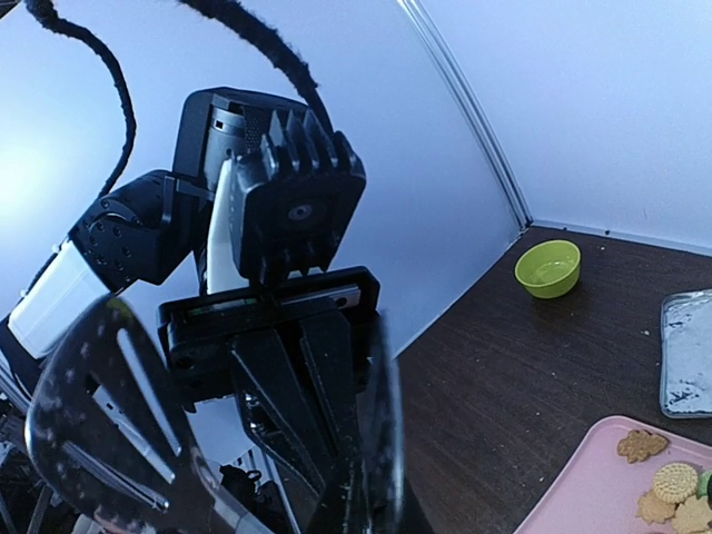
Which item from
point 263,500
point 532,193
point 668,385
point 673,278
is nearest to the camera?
point 668,385

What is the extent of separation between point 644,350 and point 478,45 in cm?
56.7

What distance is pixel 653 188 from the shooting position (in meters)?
0.47

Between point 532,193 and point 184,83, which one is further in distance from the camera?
point 532,193

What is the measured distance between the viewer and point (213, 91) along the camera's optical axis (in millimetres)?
180

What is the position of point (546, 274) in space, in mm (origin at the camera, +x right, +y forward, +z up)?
(316, 593, -17)

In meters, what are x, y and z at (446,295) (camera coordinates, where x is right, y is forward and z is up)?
(0.175, 0.765, -0.065)

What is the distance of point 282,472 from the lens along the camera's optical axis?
575 mm

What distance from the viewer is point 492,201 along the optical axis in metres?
0.77

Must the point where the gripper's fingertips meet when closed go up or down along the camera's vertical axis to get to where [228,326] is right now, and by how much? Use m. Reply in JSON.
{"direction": "up", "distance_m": 0.030}

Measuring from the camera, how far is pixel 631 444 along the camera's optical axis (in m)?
0.30

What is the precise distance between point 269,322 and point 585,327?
492 mm

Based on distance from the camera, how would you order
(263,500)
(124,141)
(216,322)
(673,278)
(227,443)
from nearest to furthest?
(216,322) < (673,278) < (124,141) < (263,500) < (227,443)

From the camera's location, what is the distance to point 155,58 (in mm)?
470

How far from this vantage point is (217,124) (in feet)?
0.59

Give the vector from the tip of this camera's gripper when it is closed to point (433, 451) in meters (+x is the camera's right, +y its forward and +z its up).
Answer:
(0.095, 0.370, -0.198)

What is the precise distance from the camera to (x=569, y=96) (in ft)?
1.66

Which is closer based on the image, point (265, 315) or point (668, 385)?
point (265, 315)

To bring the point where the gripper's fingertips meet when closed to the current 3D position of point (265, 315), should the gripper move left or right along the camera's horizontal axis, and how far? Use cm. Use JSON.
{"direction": "left", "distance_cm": 4.0}

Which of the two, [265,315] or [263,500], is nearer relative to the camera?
[265,315]

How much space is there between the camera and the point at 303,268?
0.14 m

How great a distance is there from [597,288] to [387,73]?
20.35 inches

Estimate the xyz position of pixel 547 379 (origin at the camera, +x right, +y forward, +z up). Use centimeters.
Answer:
(24.9, 44.7, -15.5)

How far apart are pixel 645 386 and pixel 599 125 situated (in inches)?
15.63

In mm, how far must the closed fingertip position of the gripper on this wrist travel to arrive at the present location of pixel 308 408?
37

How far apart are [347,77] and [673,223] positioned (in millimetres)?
607

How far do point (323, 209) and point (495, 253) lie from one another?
75.4 cm
